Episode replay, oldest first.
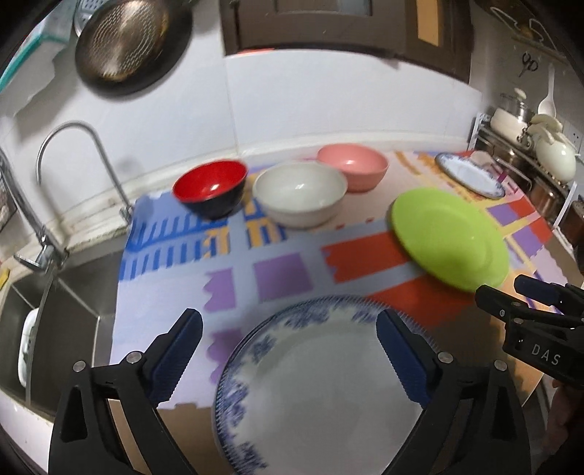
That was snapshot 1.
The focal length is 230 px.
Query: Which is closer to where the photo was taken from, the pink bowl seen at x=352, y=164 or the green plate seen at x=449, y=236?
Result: The green plate.
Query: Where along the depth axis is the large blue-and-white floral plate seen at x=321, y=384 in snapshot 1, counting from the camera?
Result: Approximately 17.2 centimeters.
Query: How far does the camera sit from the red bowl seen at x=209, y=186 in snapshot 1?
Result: Approximately 35.9 centimeters.
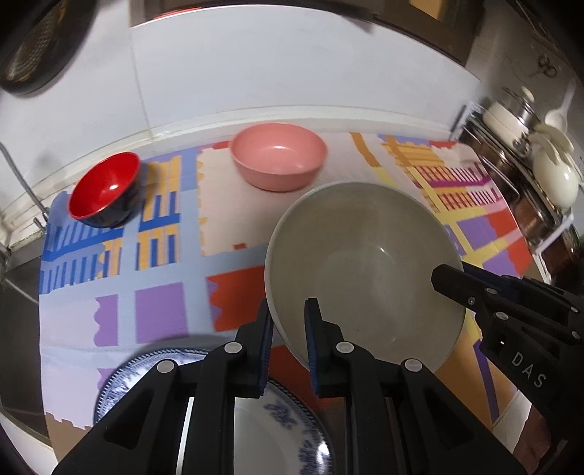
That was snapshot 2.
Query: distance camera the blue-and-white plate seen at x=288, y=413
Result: Approximately 14.1 centimeters.
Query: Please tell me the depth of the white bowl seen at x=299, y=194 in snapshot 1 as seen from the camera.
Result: Approximately 35.2 centimeters.
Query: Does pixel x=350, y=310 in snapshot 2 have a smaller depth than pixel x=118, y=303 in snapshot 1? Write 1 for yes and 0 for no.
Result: 1
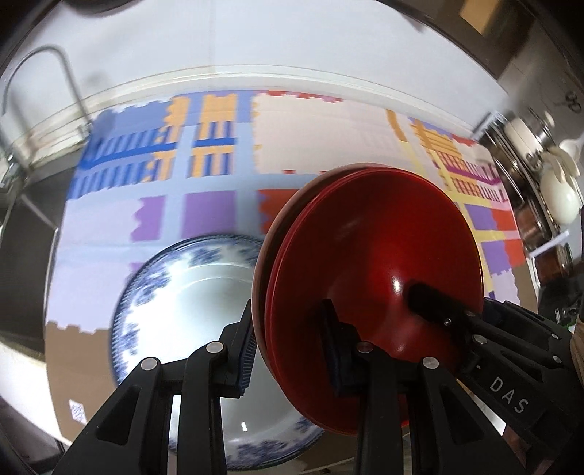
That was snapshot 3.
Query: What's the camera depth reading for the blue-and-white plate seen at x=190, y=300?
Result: Approximately 19.2 centimeters.
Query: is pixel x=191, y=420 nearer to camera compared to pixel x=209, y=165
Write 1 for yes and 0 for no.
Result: 1
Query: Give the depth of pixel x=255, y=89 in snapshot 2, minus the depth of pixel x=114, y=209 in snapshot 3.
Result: 7.0 centimeters.
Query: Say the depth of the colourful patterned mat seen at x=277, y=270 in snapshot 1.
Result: Approximately 26.9 centimeters.
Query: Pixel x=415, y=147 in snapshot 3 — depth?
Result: Approximately 37.2 centimeters.
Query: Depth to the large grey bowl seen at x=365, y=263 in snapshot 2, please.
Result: Approximately 16.8 centimeters.
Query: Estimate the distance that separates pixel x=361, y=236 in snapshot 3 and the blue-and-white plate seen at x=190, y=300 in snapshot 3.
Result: Approximately 16.0 centimeters.
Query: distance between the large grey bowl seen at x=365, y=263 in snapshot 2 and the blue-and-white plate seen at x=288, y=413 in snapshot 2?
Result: Approximately 13.4 centimeters.
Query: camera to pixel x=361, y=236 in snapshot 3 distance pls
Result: Approximately 12.7 centimeters.
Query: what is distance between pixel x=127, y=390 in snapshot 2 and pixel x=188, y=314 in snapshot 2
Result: Approximately 10.3 centimeters.
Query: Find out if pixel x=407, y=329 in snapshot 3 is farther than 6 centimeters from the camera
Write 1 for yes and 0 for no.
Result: 1
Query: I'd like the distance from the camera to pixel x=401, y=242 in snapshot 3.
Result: Approximately 12.8 centimeters.
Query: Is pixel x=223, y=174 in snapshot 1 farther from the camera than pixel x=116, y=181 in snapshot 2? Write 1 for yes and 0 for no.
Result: 1
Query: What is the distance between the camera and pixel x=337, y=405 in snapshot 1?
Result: Approximately 15.8 centimeters.
